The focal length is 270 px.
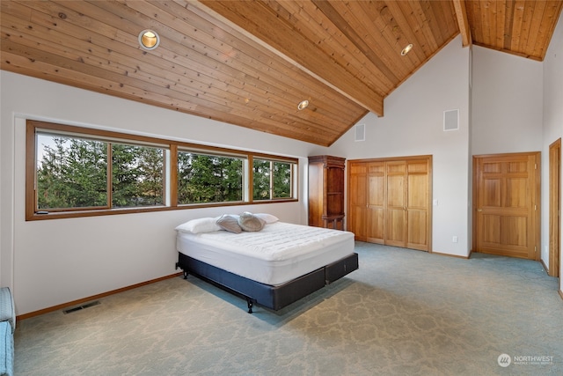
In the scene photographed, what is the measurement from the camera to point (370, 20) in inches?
148

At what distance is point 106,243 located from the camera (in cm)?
336

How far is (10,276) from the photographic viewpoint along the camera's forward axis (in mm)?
2680

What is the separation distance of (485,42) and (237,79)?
194 inches

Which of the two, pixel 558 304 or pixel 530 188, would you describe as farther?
pixel 530 188

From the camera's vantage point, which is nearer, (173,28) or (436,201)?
(173,28)

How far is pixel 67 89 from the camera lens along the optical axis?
2.92 m

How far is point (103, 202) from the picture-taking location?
3.47 m

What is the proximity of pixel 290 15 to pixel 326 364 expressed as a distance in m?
3.55

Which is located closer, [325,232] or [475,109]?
[325,232]

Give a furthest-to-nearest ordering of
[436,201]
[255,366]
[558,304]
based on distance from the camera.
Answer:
[436,201] > [558,304] > [255,366]

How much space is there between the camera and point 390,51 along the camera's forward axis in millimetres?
4672

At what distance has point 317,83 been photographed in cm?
461

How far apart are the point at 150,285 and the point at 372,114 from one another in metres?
5.57

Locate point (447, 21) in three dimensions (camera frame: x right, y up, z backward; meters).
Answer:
(2.85, 2.86, -4.64)

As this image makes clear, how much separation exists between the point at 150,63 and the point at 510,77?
613 cm

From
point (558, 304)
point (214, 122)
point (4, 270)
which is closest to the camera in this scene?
point (4, 270)

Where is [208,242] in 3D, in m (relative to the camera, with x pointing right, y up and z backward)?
(-0.93, -0.70, -3.44)

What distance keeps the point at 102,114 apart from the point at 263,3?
2229 millimetres

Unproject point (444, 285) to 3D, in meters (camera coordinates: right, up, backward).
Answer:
(2.24, -1.34, -3.70)

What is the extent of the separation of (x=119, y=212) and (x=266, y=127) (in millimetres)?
2897

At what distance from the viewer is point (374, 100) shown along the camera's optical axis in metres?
5.66

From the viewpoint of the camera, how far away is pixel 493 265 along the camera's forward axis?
462 cm
